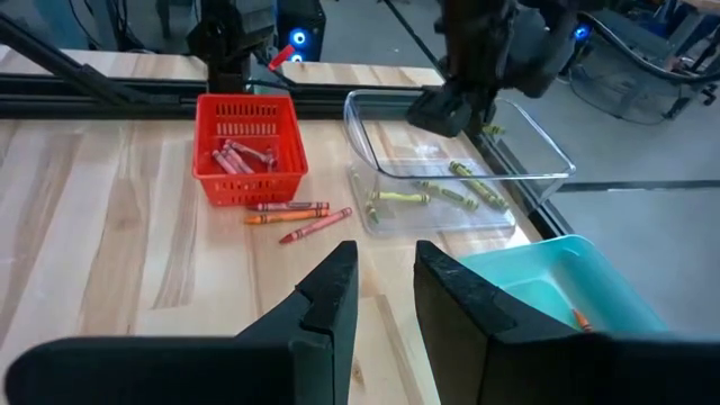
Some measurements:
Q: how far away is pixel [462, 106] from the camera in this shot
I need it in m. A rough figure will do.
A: About 0.34 m.
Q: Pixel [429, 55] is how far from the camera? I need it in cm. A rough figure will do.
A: About 294 cm.
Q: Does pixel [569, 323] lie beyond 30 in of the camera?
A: No.
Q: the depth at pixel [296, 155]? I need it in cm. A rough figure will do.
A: About 42 cm.
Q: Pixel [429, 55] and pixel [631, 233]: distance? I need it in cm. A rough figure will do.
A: About 191 cm.
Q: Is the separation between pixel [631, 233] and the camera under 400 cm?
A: Yes.
